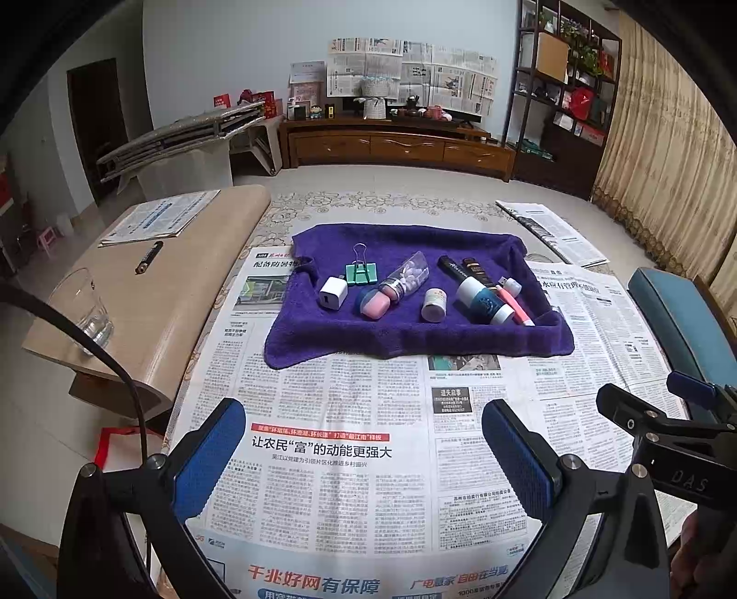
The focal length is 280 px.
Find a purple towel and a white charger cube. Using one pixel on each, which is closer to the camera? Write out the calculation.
Purple towel: at (305, 329), depth ≈ 29.4 cm
White charger cube: at (334, 292), depth ≈ 33.4 cm
Comparison: 29.4 < 33.4
Answer: purple towel
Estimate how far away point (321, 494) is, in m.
0.212
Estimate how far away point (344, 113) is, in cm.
172.4
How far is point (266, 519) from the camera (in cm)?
19.2
